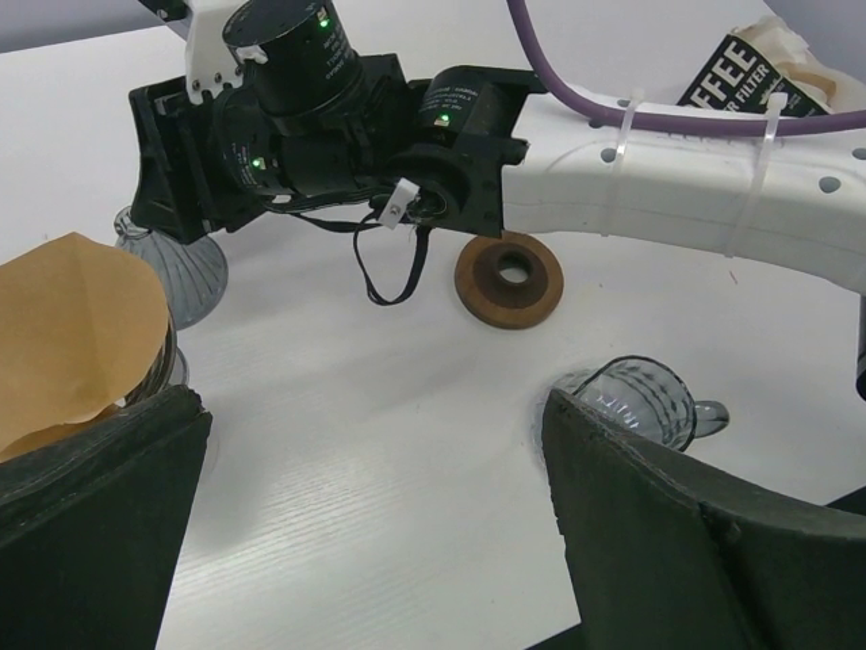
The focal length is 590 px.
**If I wanted my jaws lined up with the tan-brown paper cone, how far would I slide sideways?**
Left: 16.9cm

**The tan-brown paper cone: still ahead of the fingertips after they advance 3.6cm in the direction they face? (yes/no)**
Yes

